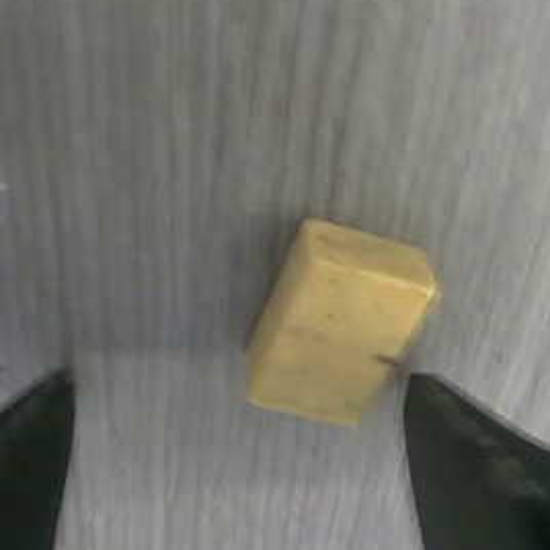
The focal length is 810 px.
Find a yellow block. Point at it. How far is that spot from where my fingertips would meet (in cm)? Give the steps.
Where the fingertips would meet: pixel (246, 384), depth ≈ 14.9 cm
Yellow block: pixel (351, 300), depth ≈ 12.7 cm
Ahead = object depth − fingertip depth = 12.7 − 14.9 = -2.2 cm
Right of the fingertips ≈ 1.7 cm
Down from the fingertips ≈ -1.6 cm
Distance = √(ahead² + right² + down²) = √((-2.2)² + 1.7² + (-1.6)²) = 3.2 cm
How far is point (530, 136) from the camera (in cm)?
12.6
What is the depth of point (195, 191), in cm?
12.9
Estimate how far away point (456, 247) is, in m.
0.138
